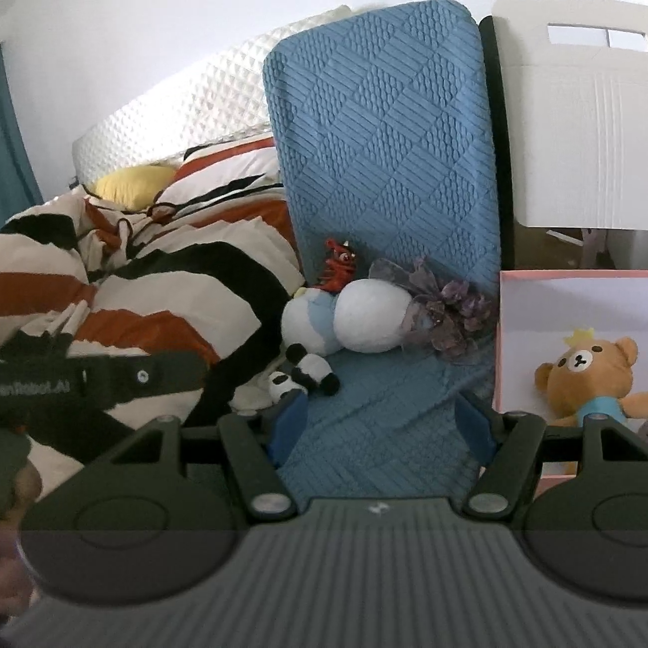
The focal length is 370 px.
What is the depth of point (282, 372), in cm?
54.6
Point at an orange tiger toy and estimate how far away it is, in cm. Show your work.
Location: (338, 264)
Opposite edges: (333, 293), (342, 243)
Span in pixels = sqrt((342 - 333)^2 + (293 - 243)^2) = 51 px
True span ≈ 8.0 cm
Distance from the camera = focal length * true span / span in pixels = 370 * 8.0 / 51 = 58.0 cm
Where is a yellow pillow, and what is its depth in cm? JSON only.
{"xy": [131, 185], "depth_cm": 112.6}
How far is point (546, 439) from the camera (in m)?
0.081
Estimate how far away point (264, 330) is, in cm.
57.2
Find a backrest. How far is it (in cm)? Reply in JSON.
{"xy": [380, 150], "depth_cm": 48.4}
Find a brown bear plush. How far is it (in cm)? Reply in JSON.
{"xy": [592, 374], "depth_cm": 35.3}
